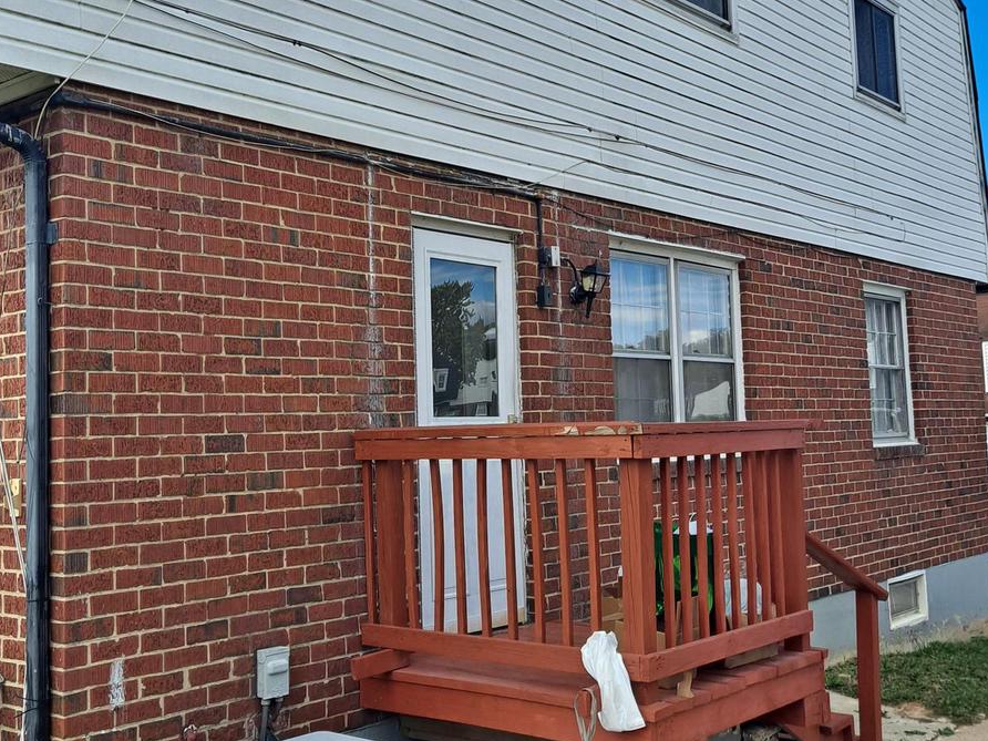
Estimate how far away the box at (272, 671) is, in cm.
508.0
